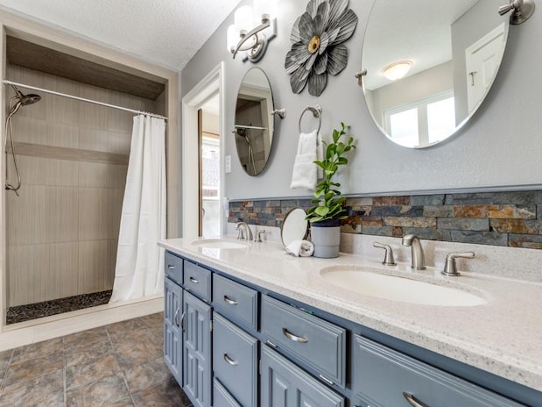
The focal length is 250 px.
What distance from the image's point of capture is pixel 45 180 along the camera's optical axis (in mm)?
2616

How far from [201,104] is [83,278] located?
2.31 metres

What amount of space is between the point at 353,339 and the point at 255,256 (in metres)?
0.60

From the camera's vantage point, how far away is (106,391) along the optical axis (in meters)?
1.44

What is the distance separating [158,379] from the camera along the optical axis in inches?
60.9

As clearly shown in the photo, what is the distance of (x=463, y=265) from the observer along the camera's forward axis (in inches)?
31.3

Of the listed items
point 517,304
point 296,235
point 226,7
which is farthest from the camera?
point 226,7

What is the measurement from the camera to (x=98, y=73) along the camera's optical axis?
2.61 meters

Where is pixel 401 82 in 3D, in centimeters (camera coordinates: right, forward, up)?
(50, 97, 46)

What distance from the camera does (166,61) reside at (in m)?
2.64

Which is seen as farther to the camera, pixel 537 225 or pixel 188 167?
pixel 188 167

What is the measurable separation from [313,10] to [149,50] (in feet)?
6.06

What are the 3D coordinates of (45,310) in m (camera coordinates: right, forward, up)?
(-2.06, 2.33, -0.97)

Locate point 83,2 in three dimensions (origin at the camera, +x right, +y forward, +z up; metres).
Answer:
(-1.38, 1.87, 1.48)

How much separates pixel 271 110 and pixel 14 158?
2.38 m

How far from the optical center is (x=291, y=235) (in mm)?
1348

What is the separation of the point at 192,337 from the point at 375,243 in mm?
958

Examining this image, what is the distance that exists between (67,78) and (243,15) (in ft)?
7.52

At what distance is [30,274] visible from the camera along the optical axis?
8.32ft

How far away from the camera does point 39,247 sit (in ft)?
8.49

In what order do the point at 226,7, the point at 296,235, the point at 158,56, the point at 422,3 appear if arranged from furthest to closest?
1. the point at 158,56
2. the point at 226,7
3. the point at 296,235
4. the point at 422,3

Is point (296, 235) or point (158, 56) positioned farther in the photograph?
point (158, 56)
